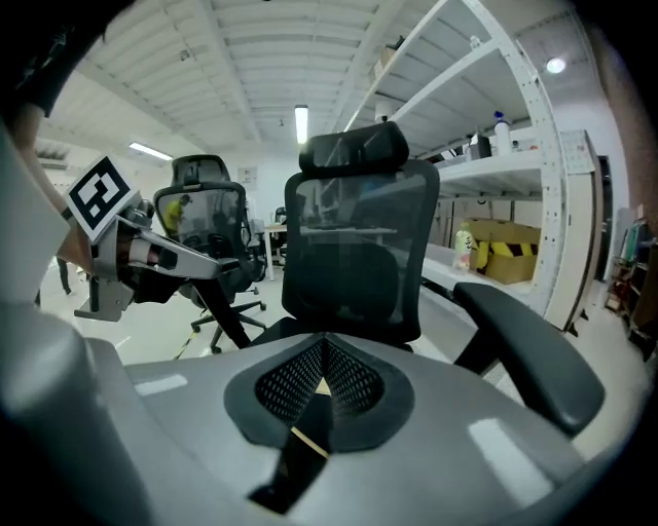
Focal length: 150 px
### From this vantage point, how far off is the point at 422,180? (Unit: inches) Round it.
14 in.

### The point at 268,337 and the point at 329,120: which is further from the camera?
The farther one is the point at 329,120.

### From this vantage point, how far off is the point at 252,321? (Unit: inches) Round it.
About 40 in.

